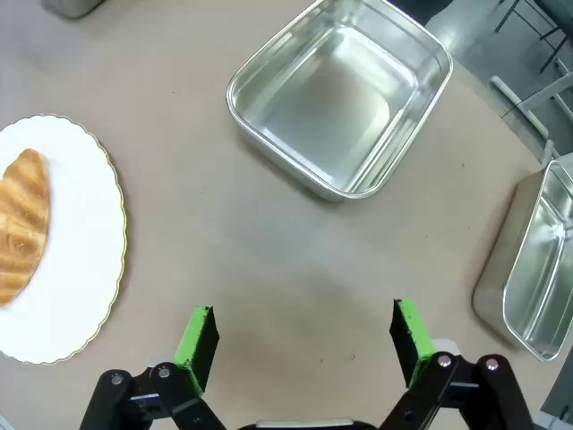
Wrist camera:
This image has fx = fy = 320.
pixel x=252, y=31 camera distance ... 27.5 centimetres.
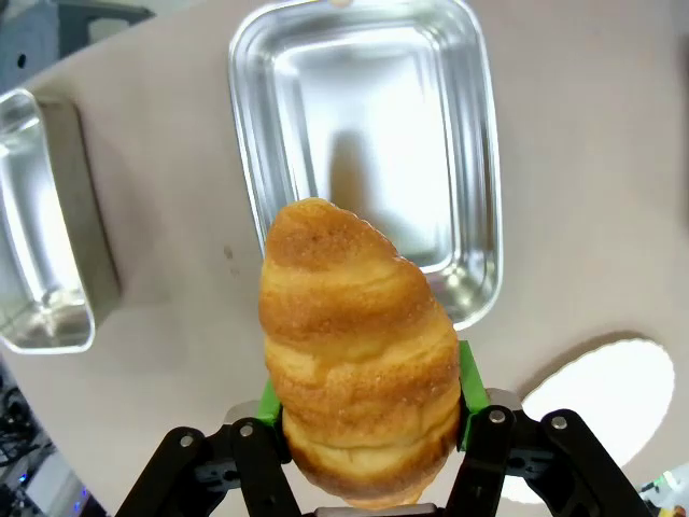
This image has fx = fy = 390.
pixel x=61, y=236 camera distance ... 25.3 centimetres.
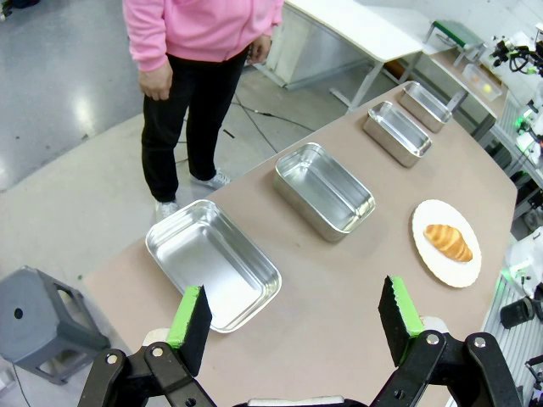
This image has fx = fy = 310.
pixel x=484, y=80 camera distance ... 156.0 centimetres.
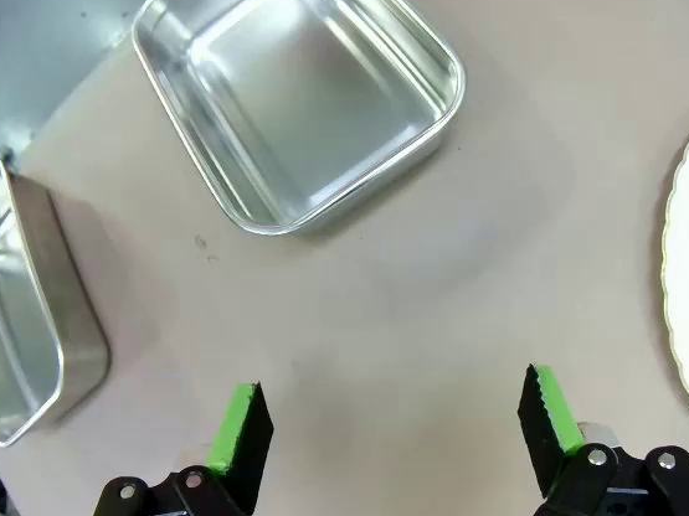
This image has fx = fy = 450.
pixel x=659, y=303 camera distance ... 20.6 centimetres.
